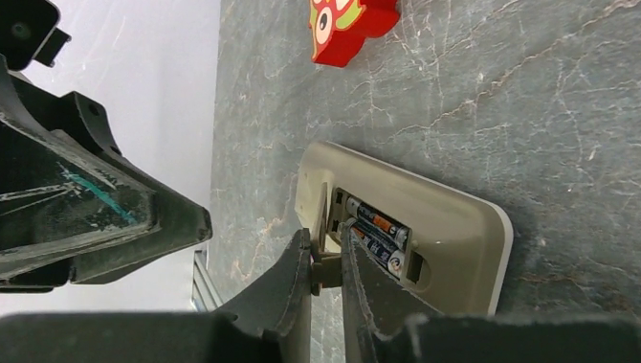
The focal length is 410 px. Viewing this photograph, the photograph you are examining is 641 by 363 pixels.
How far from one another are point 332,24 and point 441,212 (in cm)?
11.4

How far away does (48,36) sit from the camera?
230 millimetres

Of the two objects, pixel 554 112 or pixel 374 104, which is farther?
pixel 374 104

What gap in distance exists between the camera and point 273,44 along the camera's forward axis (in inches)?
13.00

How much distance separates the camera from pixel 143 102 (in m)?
0.548

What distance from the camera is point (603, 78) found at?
0.335 feet

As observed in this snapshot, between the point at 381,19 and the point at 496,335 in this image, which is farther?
the point at 381,19

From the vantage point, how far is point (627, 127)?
9.7 cm

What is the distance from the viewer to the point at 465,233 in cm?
12.0

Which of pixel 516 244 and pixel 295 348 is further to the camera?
pixel 516 244

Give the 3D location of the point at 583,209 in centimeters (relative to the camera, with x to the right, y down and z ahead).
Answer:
(6.9, 0.7, 10.6)

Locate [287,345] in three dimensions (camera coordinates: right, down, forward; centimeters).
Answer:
(-0.5, 2.5, 6.3)

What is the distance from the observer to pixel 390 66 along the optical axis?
0.606 ft

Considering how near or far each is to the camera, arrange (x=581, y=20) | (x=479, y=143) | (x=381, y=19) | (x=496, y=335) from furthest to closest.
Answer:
(x=381, y=19), (x=479, y=143), (x=581, y=20), (x=496, y=335)

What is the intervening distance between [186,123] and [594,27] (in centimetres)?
53.8

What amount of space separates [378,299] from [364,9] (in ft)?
0.432

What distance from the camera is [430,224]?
0.130 m

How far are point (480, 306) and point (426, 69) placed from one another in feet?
0.305

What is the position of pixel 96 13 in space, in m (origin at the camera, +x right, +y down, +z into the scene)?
(-0.271, -0.203, 0.509)

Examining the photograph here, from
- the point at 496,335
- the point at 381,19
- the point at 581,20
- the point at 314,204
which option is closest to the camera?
the point at 496,335

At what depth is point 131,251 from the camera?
0.602 ft

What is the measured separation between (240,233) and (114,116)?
0.870ft
